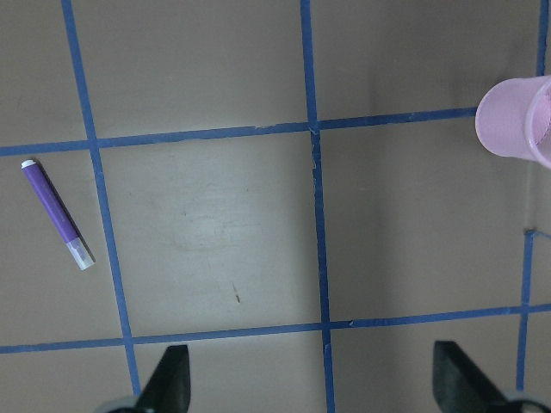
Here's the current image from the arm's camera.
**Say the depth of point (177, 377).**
about 12.8 cm

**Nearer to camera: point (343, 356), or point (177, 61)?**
point (177, 61)

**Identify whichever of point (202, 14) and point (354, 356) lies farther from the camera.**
point (354, 356)

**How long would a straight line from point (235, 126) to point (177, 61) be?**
about 8.9 cm

